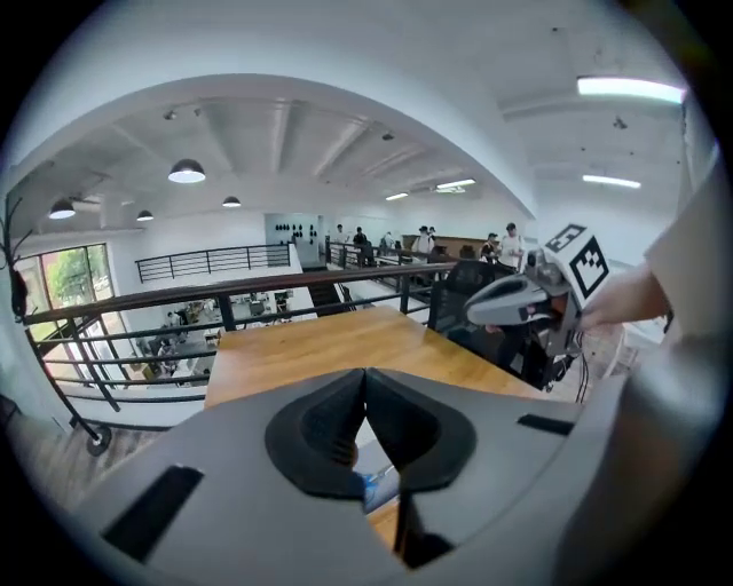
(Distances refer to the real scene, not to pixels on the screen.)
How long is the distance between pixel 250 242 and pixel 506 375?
22.651ft

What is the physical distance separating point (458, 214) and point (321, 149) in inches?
185.90

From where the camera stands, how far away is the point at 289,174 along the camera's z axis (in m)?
5.108

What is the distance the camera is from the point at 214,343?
4279mm

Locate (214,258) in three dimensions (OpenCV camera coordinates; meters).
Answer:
(-5.093, -1.003, 4.746)

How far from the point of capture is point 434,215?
5.779 meters

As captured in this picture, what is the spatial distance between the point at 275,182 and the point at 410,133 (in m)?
5.601

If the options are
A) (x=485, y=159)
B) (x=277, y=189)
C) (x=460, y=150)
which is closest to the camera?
(x=460, y=150)

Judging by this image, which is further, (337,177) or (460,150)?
(337,177)

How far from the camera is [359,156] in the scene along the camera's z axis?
13.996 ft

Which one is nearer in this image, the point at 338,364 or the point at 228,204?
the point at 338,364

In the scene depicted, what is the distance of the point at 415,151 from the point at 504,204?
293.0 cm

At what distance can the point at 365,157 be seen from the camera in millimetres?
4315

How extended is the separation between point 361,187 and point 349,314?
6.846 m

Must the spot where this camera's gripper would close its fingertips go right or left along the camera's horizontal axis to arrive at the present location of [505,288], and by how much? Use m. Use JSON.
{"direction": "right", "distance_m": 0.198}

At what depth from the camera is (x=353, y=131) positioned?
3020 millimetres

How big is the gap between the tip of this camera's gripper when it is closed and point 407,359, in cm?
60.8

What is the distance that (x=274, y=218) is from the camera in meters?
5.677

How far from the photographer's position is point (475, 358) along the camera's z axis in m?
0.635

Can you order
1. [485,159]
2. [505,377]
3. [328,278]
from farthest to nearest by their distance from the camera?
[485,159] > [328,278] > [505,377]

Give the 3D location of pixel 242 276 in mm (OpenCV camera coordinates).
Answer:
(-4185, -380, 5186)

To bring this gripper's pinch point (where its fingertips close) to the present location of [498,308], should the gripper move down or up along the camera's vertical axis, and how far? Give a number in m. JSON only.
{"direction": "up", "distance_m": 0.027}

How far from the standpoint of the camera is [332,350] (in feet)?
2.251

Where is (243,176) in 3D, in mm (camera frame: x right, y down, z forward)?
(-3920, -3593, 4332)

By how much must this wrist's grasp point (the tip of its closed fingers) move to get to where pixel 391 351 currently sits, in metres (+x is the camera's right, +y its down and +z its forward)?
(0.104, 0.220, 0.589)

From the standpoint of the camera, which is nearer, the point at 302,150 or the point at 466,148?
the point at 466,148

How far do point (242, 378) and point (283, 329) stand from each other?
0.353 meters
